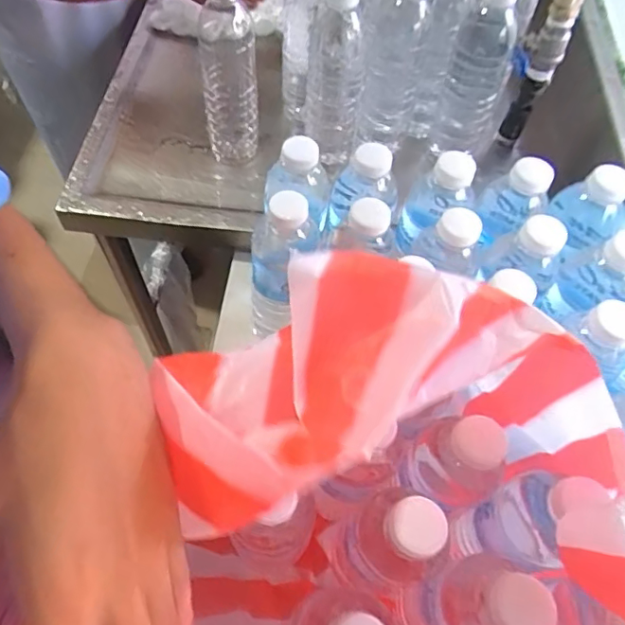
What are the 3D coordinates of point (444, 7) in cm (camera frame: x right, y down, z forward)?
(14.4, -33.8, 58.6)

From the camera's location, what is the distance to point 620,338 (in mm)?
378

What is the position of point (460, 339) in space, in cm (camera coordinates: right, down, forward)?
(6.5, 1.2, 24.2)

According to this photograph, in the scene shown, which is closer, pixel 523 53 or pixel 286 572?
pixel 286 572

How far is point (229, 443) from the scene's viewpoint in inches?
8.16

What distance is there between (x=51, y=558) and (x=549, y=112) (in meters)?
0.676

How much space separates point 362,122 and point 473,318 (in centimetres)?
45.4

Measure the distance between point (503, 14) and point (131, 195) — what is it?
44.4cm

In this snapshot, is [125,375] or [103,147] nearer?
[125,375]

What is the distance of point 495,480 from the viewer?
384 millimetres

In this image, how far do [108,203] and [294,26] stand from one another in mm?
296

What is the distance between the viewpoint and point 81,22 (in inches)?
32.34

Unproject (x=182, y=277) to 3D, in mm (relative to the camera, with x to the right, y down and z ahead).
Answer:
(-254, -68, 1005)

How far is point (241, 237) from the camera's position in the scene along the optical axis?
61.4 cm

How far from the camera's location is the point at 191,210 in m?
0.608

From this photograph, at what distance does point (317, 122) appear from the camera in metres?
0.593

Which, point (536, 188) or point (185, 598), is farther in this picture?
point (536, 188)

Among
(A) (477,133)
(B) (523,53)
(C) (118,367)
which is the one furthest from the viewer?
(A) (477,133)

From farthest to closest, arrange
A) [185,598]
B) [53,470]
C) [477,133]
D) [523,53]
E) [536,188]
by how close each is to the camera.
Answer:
[477,133]
[523,53]
[536,188]
[185,598]
[53,470]

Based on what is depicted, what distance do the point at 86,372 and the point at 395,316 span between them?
128 mm

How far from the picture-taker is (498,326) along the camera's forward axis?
10.05 inches

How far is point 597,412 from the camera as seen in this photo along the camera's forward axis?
301 mm

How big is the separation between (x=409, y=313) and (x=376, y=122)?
18.05 inches
